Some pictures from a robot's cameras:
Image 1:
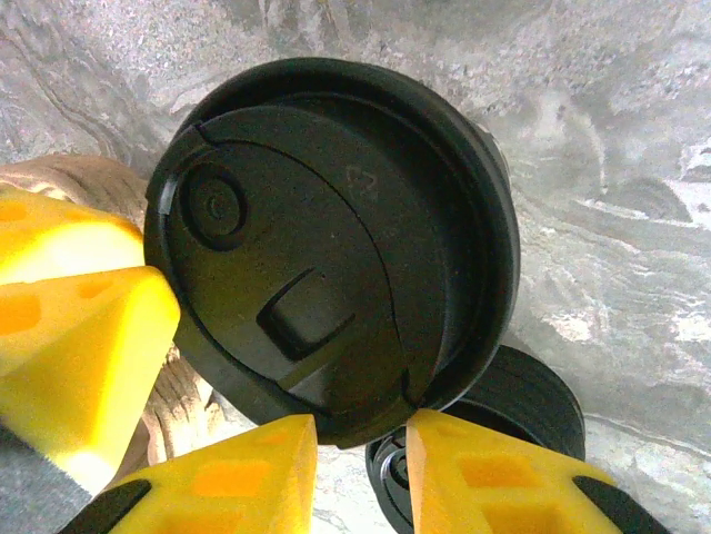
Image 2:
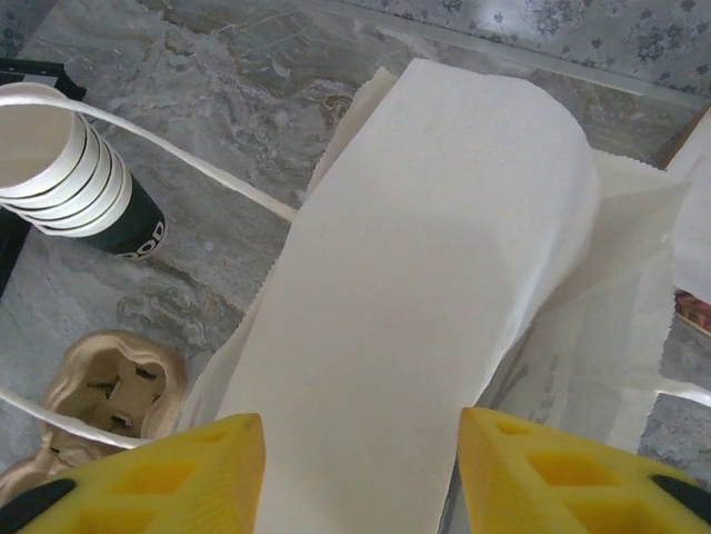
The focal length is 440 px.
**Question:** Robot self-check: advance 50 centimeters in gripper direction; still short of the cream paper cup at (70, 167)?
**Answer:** No.

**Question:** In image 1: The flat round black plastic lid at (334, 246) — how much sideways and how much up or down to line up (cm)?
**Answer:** Left 0.5 centimeters; up 4.1 centimeters.

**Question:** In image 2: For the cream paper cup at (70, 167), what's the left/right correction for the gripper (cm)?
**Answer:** Left 20.2 centimeters.

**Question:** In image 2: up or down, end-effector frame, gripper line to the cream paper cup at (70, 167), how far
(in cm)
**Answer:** Up 0.7 centimeters.

